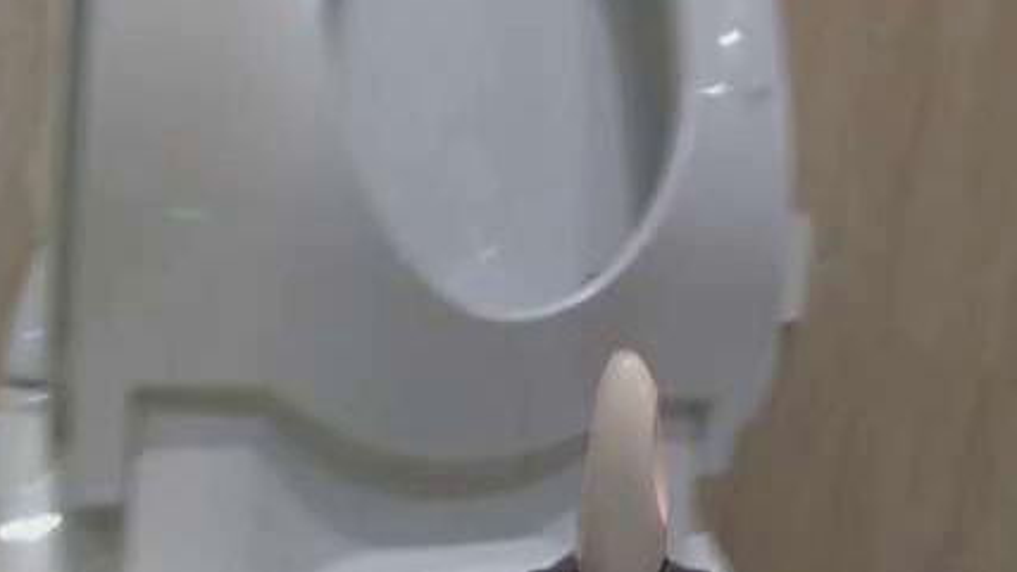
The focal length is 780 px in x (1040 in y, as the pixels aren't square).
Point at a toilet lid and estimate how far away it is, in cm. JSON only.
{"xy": [429, 101], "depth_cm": 43.9}
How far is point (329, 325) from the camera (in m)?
0.351
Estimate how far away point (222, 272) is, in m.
0.324
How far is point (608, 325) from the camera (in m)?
0.414
